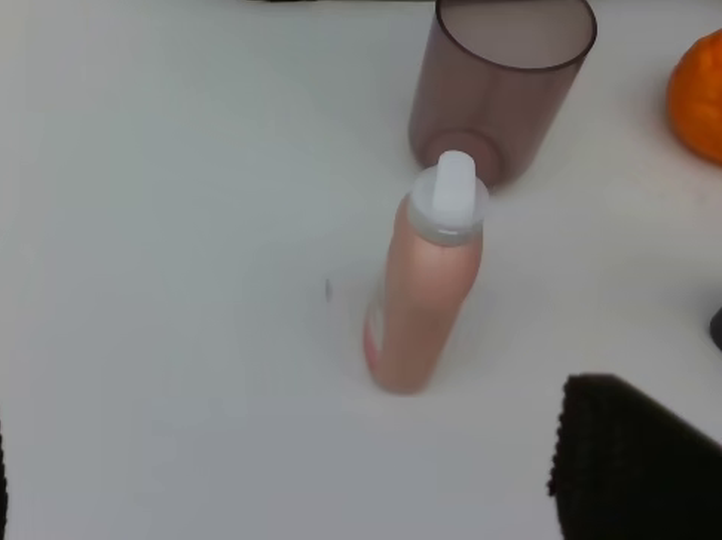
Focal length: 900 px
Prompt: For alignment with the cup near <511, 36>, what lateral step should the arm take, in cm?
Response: 11.4 right

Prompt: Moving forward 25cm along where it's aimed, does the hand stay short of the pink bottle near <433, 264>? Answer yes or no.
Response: No

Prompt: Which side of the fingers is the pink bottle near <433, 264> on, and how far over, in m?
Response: 0.063 right

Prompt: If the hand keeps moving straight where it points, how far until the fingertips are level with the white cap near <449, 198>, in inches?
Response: 7.5

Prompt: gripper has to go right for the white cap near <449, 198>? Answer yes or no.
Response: Yes

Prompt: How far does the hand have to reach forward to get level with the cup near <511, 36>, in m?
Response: 0.298

